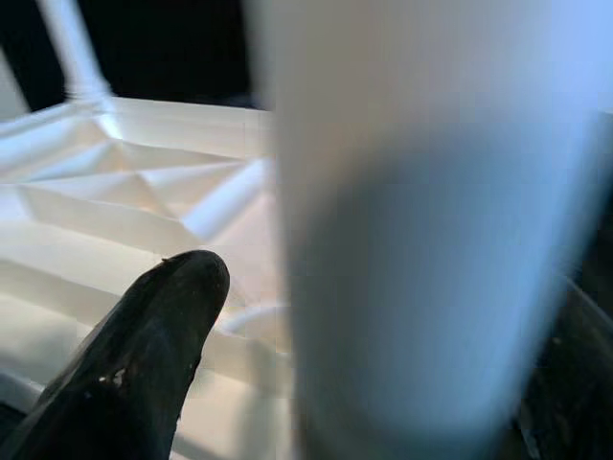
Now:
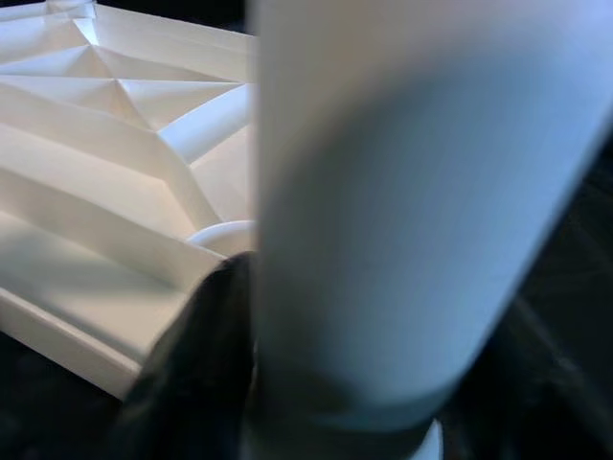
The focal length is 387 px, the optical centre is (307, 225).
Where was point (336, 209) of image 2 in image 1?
[354, 354]
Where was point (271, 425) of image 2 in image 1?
out of view
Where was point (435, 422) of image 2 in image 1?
out of view
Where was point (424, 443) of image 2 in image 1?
out of view
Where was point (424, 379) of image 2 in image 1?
out of view
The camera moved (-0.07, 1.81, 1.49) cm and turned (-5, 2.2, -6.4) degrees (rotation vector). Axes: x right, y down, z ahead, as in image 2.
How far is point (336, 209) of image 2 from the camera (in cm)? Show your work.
Match in image 1: (354, 354)
Lens distortion: small
Without the rotation = (354, 354) rotated by (5, -2.2, 6.4) degrees = (326, 321)
Parallax in y = 321 - 209 = 112 px
Pixels from centre = 321 - 225 = 96 px
Depth = (focal length * move down - pixels from centre * move ahead) / parallax = (387 * 1.81 - 96 * 1.49) / 112 = (700.47 - 143.04) / 112 = 557.43 / 112 = 5.0 cm
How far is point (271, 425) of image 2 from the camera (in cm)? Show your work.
Match in image 1: out of view, so can't triangulate
Estimated depth ~ 6.8 cm
